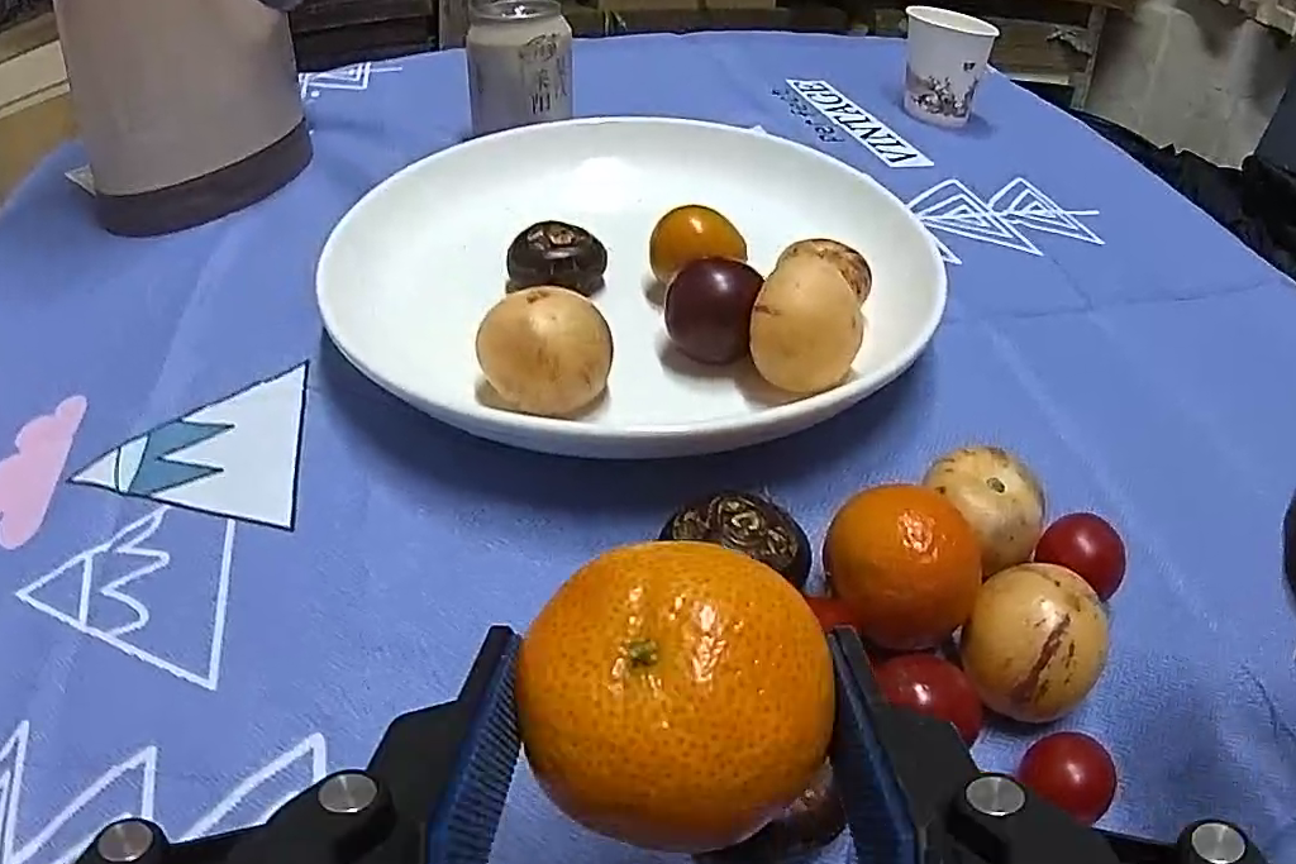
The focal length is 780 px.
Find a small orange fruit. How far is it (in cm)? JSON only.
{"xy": [673, 681], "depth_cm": 9.4}
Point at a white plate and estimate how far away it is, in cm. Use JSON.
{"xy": [406, 281], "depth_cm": 31.7}
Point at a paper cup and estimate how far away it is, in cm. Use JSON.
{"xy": [948, 47], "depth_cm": 49.0}
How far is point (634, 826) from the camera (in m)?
0.094
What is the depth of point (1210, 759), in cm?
17.9
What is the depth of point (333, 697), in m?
0.190
